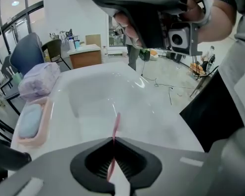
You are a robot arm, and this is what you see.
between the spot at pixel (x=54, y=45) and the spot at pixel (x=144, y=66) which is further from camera The spot at pixel (x=144, y=66).
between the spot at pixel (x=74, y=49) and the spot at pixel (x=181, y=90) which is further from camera The spot at pixel (x=181, y=90).
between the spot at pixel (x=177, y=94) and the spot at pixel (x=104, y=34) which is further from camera The spot at pixel (x=104, y=34).
